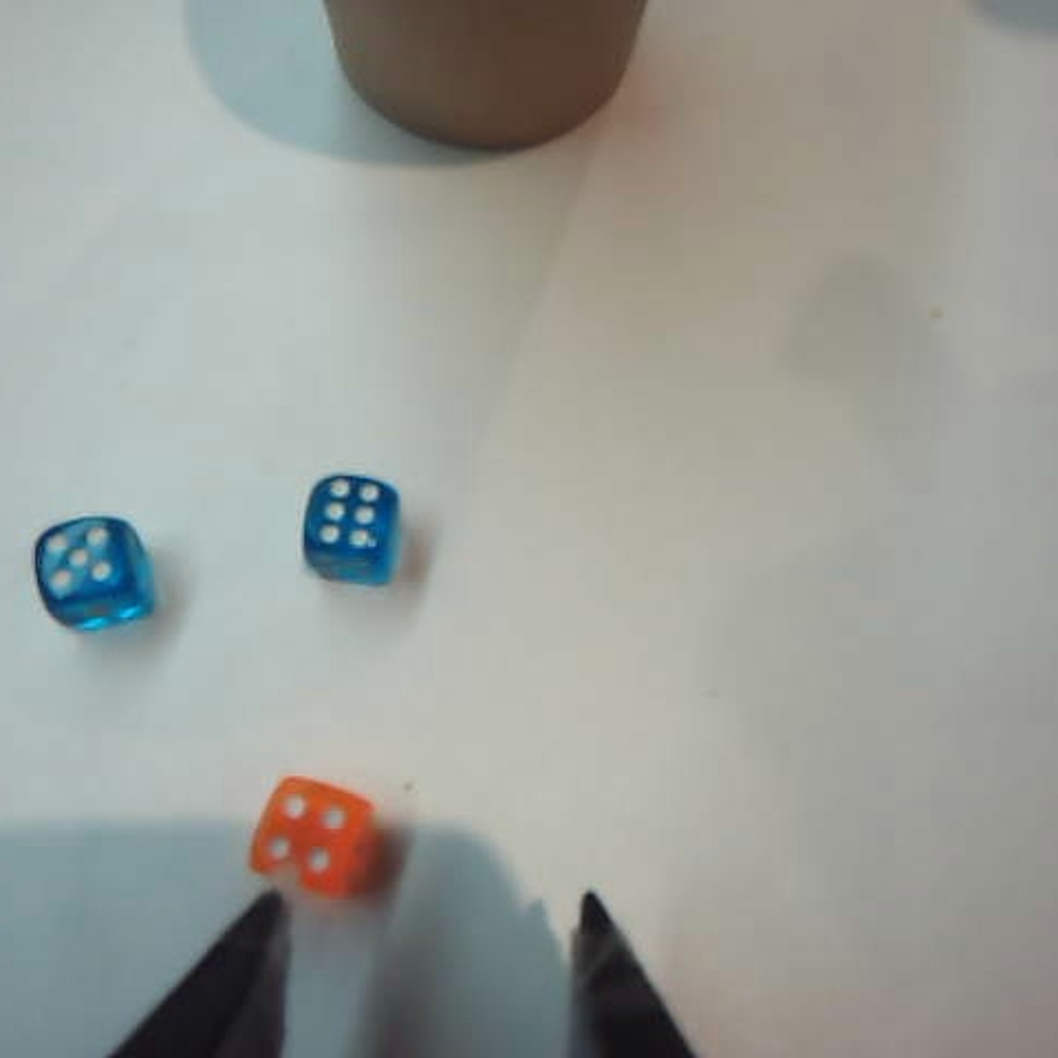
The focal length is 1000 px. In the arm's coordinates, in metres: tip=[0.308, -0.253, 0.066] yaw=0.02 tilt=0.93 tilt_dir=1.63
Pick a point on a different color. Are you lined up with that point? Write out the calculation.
Different color: pixel (316, 834)
Where the gripper would land if lowered vertically: (460, 944)
Gap right in the image ≈ -0.017 m
Gap up in the image ≈ 0.011 m
Image right, in the arm's axes = (cos(yaw), sin(yaw)) = (cos(0.02), sin(0.02)) = (1.000, 0.020)
Image up, in the arm's axes = (-sin(yaw), cos(yaw)) = (-0.020, 1.000)
Move = gap right * image right + gap up * image up = -0.017 * (1.000, 0.020) + 0.011 * (-0.020, 1.000) = (-0.017, 0.011) m
New position = tip + move = (0.308, -0.253) + (-0.017, 0.011) = (0.291, -0.242) m
Length of the move = sqrt((-0.017)^2 + 0.011^2) = 0.02025 m
Lined up (within 0.02 m)? 0.02025 >= 0.02, so no
